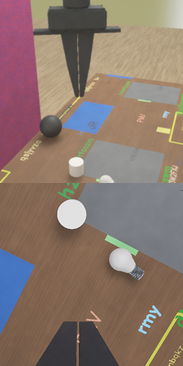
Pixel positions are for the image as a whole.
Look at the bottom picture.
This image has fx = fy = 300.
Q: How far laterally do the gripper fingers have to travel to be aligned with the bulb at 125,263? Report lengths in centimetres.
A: Looks like 5.0 centimetres right.
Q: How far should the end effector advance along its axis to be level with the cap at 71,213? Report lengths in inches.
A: That'd be 6.8 inches.
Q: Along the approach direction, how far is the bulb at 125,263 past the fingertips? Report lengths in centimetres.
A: About 17.5 centimetres, forward only.
